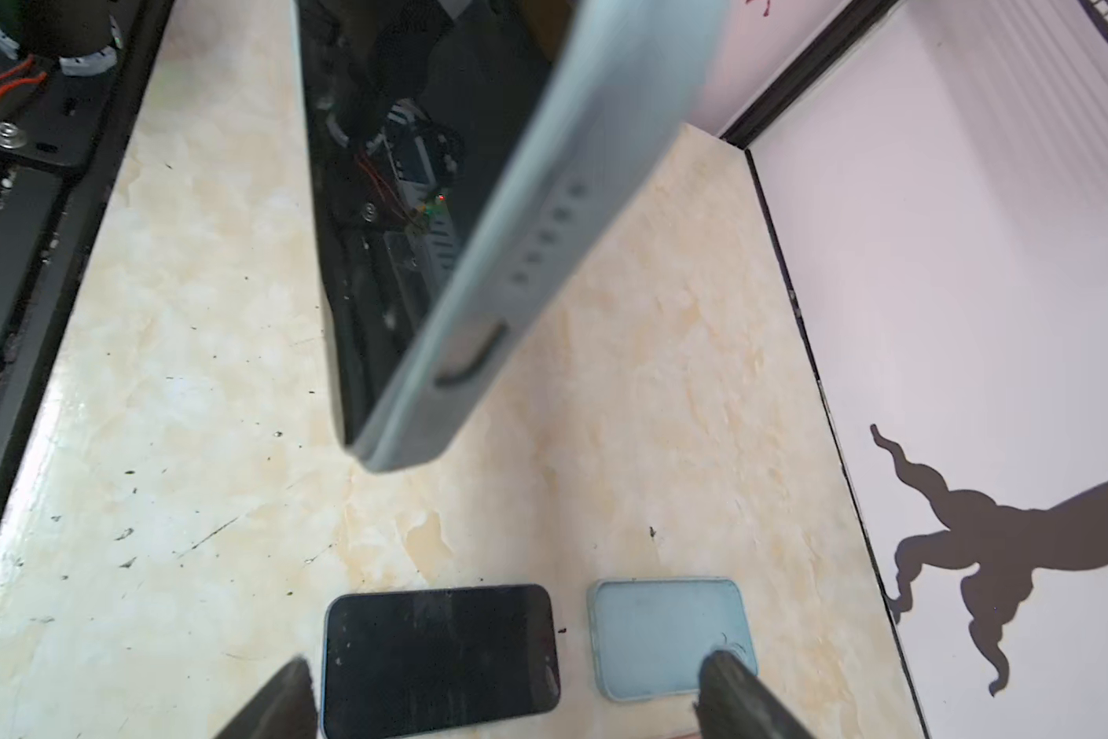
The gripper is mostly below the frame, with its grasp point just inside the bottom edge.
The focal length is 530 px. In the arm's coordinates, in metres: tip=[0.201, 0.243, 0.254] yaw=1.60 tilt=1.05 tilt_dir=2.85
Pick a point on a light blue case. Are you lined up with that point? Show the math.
Light blue case: at (662, 623)
Where the gripper would land, going straight down: (292, 695)
Offset right in the picture ≈ 0.257 m
Offset up in the picture ≈ 0.047 m
Picture right, in the arm's axes = (cos(yaw), sin(yaw)) = (cos(1.60), sin(1.60)) = (-0.029, 1.000)
Picture up, in the arm's axes = (-sin(yaw), cos(yaw)) = (-1.000, -0.029)
Move = offset right × picture right + offset up × picture up = 0.257 × (-0.029, 1.000) + 0.047 × (-1.000, -0.029) = (-0.054, 0.256) m
Target = tip + move = (0.201, 0.243) + (-0.054, 0.256) = (0.147, 0.499) m
Distance to move = √((-0.054)² + 0.256²) = 0.262 m
Lined up (within 0.02 m)? 0.262 ≥ 0.02, so no
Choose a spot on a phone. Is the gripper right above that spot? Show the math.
Phone: at (436, 659)
Where the gripper would land, going straight down: (292, 695)
Offset right in the picture ≈ 0.077 m
Offset up in the picture ≈ 0.018 m
Picture right, in the arm's axes = (cos(yaw), sin(yaw)) = (cos(1.60), sin(1.60)) = (-0.029, 1.000)
Picture up, in the arm's axes = (-sin(yaw), cos(yaw)) = (-1.000, -0.029)
Move = offset right × picture right + offset up × picture up = 0.077 × (-0.029, 1.000) + 0.018 × (-1.000, -0.029) = (-0.020, 0.076) m
Target = tip + move = (0.201, 0.243) + (-0.020, 0.076) = (0.181, 0.319) m
Distance to move = √((-0.020)² + 0.076²) = 0.079 m
Lined up (within 0.02 m)? 0.079 ≥ 0.02, so no
